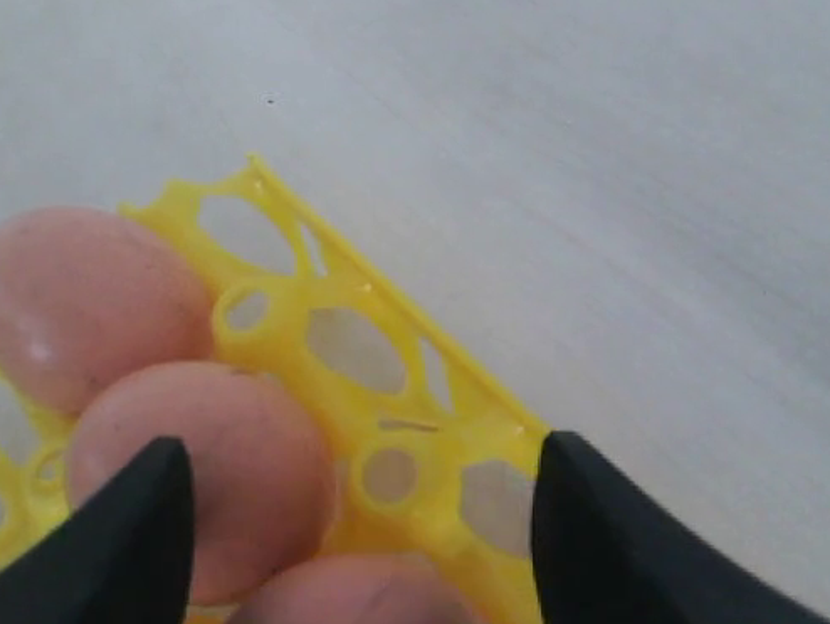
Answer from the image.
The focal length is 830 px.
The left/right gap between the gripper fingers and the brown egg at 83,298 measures 54 millimetres left.
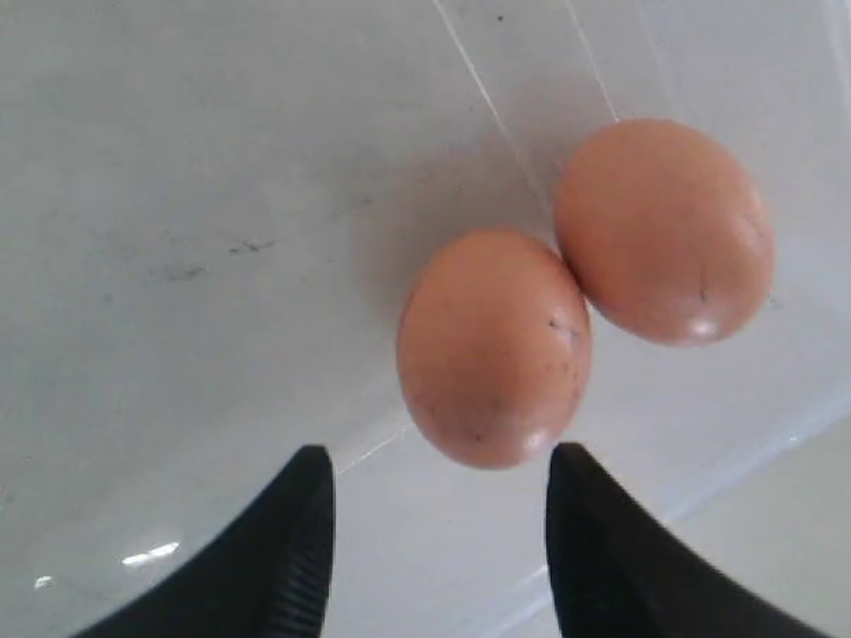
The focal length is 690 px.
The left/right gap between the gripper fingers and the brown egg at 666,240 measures 43 millimetres right.
